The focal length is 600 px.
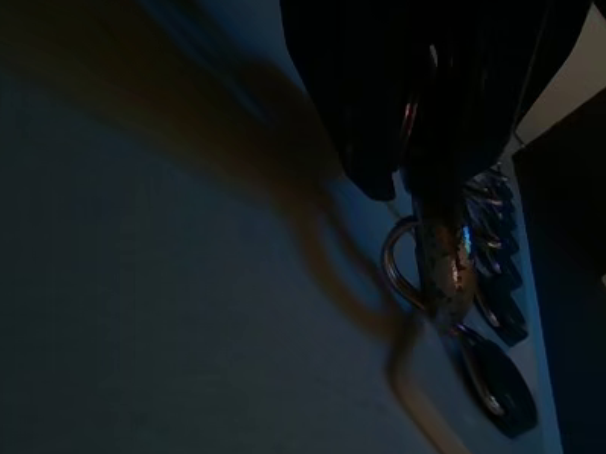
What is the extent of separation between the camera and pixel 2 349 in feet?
0.211

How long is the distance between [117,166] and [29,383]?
0.027 meters

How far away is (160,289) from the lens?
7.0cm

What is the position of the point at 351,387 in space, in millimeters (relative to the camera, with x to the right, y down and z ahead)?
(7, 23, 85)

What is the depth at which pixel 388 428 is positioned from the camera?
8.6cm

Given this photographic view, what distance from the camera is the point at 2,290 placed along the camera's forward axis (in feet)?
0.219

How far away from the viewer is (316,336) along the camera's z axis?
0.086 metres

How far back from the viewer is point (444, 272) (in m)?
0.088

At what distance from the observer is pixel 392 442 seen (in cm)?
8.5

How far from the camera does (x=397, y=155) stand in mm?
84

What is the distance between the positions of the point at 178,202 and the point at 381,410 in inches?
1.64

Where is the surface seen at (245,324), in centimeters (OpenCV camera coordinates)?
(-0.7, 1.2, 7.6)

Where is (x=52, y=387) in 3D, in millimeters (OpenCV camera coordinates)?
(-26, 17, 65)

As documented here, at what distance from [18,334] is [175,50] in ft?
0.158

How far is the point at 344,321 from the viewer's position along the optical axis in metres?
0.093

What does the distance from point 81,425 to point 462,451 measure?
6.0cm
